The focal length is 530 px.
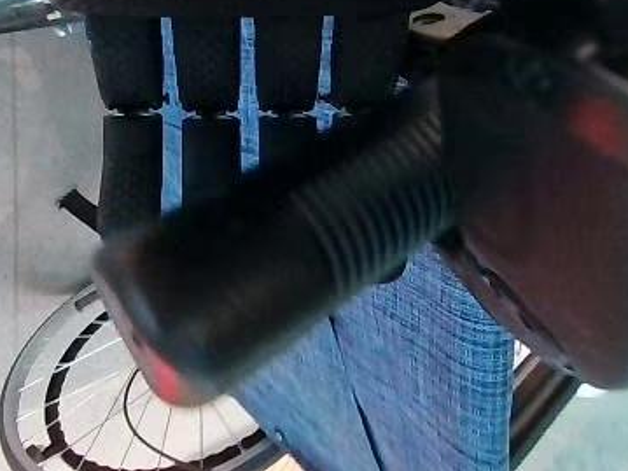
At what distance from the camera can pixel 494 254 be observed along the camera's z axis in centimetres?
8.2

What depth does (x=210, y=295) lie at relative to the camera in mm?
73

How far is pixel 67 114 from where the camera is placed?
753 millimetres

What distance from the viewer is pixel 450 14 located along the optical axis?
92mm

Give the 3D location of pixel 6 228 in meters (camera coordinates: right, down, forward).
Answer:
(-0.457, -0.009, 0.733)

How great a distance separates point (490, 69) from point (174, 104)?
77 mm

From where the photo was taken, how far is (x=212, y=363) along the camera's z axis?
74mm

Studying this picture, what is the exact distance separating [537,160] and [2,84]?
78.4 cm

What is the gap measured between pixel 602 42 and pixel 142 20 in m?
0.070

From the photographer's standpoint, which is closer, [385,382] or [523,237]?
[523,237]

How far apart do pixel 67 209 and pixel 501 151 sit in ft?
2.761

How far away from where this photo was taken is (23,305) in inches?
30.93

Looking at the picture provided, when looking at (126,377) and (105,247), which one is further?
(126,377)

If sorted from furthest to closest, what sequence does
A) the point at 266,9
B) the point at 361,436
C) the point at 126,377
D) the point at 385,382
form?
the point at 126,377 → the point at 361,436 → the point at 385,382 → the point at 266,9

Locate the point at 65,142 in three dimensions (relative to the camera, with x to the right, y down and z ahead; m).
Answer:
(-0.384, -0.143, 0.764)

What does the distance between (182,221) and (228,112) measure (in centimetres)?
5.2

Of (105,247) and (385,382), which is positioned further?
(385,382)

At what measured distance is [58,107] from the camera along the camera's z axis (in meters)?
0.740

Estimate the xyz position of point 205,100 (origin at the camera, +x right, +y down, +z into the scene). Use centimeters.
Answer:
(-2.4, -3.0, 11.2)

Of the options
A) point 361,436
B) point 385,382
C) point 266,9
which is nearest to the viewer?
point 266,9

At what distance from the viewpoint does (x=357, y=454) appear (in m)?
0.397

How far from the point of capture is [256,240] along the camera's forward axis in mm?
74
